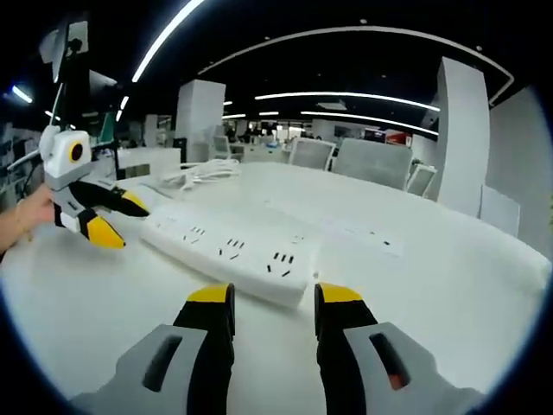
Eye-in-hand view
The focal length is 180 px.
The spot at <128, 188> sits 399 mm from the camera.
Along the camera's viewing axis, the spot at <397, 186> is 796 mm out.
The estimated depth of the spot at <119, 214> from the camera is 247 mm.
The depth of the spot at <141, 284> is 127 mm.
